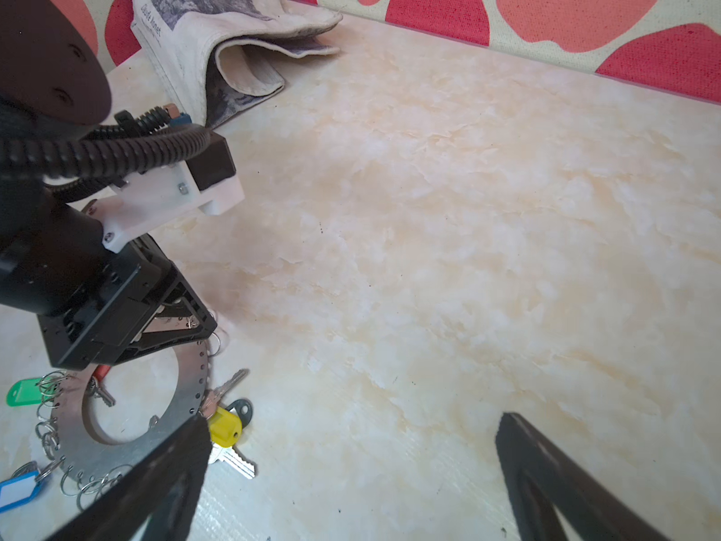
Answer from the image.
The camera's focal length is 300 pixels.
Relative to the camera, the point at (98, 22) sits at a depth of 51.1 cm.
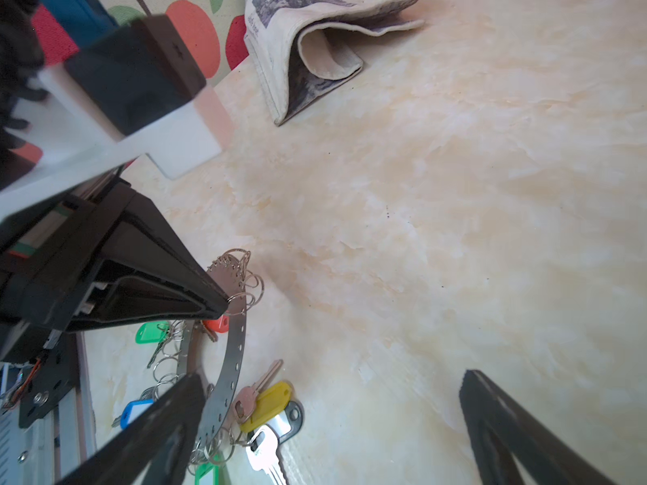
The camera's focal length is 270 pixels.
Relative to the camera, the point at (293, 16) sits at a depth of 34.6 cm.
